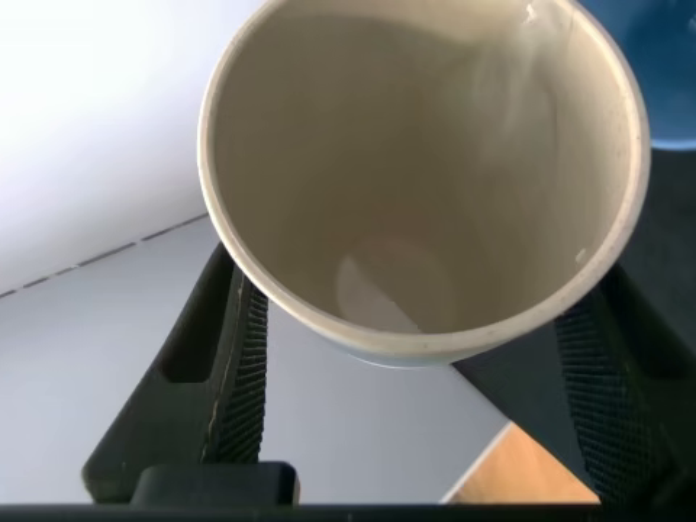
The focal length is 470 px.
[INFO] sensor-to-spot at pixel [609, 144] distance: 8.8 centimeters
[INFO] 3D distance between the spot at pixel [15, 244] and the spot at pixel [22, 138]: 11.5 centimeters
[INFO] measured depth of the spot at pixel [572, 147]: 10.2 centimeters
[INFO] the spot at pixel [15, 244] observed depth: 44.7 centimeters
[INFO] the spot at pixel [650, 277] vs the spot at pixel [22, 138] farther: the spot at pixel [22, 138]
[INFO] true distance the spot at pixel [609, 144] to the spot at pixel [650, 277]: 23.3 centimeters
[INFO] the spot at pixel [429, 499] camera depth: 39.5 centimeters
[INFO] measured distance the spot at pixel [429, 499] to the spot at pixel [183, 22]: 45.6 centimeters
